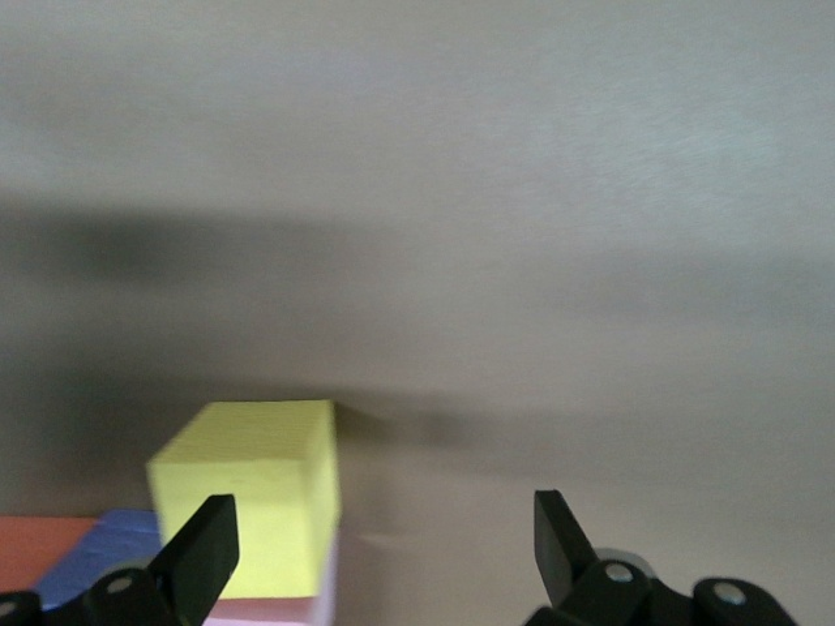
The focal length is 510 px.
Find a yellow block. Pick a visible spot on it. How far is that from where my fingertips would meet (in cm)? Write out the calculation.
Where the fingertips would meet: pixel (387, 498), depth ≈ 16.4 cm
Yellow block: pixel (268, 453), depth ≈ 19.6 cm
Ahead = object depth − fingertip depth = 19.6 − 16.4 = 3.2 cm
Right of the fingertips ≈ -4.9 cm
Down from the fingertips ≈ -0.6 cm
Total distance = √(ahead² + right² + down²) = √(3.2² + (-4.9)² + (-0.6)²) = 5.9 cm
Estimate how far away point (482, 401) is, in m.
0.249
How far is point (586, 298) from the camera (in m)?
0.236
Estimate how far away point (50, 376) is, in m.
0.248
